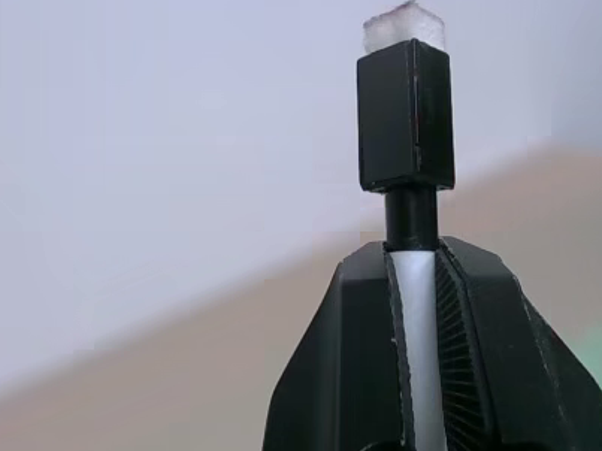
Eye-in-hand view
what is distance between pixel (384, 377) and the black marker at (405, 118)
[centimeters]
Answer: Close to 4.6 centimeters.
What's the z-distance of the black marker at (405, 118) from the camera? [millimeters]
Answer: Close to 94 millimeters.
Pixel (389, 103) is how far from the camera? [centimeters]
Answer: Estimated at 9.7 centimeters.
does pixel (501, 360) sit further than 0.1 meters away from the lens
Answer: No
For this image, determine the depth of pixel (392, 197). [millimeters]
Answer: Its depth is about 98 millimeters.
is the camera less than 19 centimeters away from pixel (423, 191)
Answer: Yes
